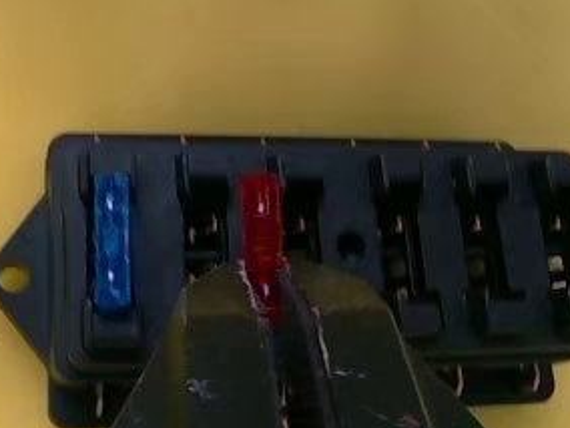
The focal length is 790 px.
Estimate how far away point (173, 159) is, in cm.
12.3
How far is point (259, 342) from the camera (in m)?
0.07
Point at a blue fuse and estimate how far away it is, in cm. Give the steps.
Pixel: (111, 187)
Opposite edges: (112, 173), (112, 312)
Span in the image = 312 - 173 = 139 px
Physical span ≈ 2.1 cm
Distance from the camera = focal length × physical span / span in the image = 790 × 2.1 / 139 = 11.9 cm
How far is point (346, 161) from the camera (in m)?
0.13
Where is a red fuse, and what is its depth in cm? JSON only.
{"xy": [259, 187], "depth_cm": 11.1}
